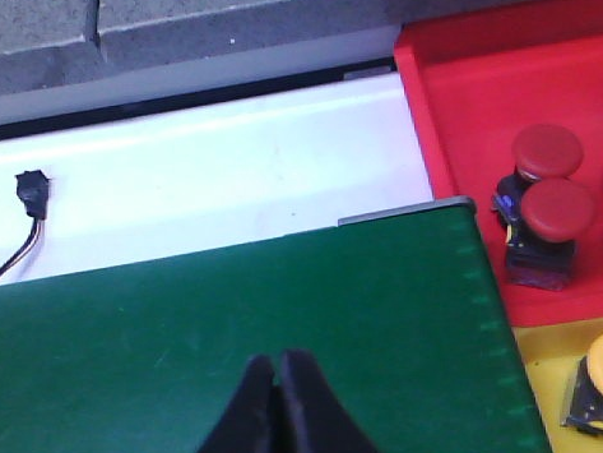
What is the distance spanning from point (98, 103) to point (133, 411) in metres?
0.282

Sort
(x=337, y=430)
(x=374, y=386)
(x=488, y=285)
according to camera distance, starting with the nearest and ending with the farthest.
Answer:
(x=337, y=430) → (x=374, y=386) → (x=488, y=285)

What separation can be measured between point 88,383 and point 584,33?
17.13 inches

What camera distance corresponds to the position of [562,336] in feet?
1.211

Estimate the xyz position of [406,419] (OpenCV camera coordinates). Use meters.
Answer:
(0.050, 0.093, 0.307)

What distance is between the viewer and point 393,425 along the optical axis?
0.306 m

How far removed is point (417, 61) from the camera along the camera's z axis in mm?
482

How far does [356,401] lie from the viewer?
0.314 metres

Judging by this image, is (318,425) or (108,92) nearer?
(318,425)

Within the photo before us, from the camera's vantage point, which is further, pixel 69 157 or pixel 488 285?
pixel 69 157

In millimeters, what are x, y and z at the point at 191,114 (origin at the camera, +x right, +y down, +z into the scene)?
(-90, -92, 511)

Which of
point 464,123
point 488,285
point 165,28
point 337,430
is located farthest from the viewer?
point 464,123

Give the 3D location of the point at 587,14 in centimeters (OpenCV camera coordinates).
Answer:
(21.1, -15.6, 48.0)

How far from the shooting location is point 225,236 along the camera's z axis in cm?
45.0

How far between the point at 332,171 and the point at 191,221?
110mm

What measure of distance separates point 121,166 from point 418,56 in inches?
9.73

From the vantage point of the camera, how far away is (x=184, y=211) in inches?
18.28

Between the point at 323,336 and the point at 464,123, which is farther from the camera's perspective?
the point at 464,123

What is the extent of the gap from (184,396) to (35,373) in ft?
0.282

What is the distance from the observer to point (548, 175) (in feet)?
1.172

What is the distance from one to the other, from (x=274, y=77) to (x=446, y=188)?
183 millimetres

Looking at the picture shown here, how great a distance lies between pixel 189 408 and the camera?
32.0 centimetres

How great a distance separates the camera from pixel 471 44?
49.0 cm
